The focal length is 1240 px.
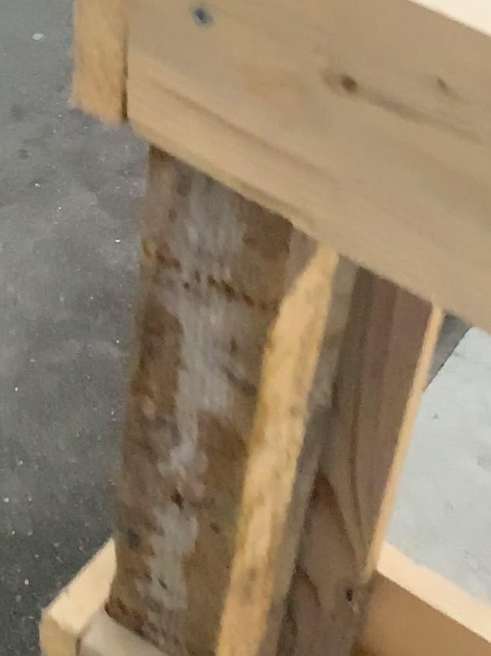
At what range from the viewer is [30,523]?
1.67m

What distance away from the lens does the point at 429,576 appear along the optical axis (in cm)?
92

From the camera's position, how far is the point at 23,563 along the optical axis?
63.7 inches

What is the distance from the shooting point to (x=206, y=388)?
68 centimetres

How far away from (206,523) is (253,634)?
106mm

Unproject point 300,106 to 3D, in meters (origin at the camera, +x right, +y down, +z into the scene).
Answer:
(0.02, -0.09, 0.51)

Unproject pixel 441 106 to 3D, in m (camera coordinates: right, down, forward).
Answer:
(0.08, -0.09, 0.48)

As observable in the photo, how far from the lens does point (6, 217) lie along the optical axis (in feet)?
7.27

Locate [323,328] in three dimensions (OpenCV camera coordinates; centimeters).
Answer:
(4, 0, 67)

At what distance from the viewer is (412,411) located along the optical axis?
4.33 ft

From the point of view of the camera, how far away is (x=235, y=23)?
1.67 feet

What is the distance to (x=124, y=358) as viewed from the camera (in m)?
1.86

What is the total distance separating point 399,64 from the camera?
18.9 inches
